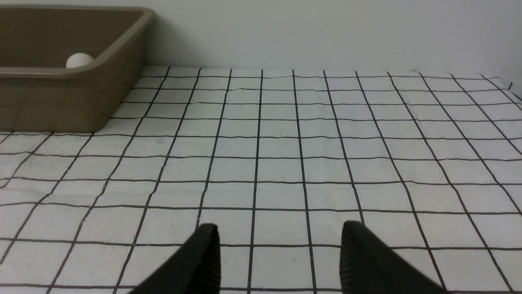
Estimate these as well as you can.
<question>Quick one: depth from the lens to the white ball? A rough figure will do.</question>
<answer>Approximately 20 in.</answer>
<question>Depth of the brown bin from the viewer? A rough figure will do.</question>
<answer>Approximately 15 in.</answer>
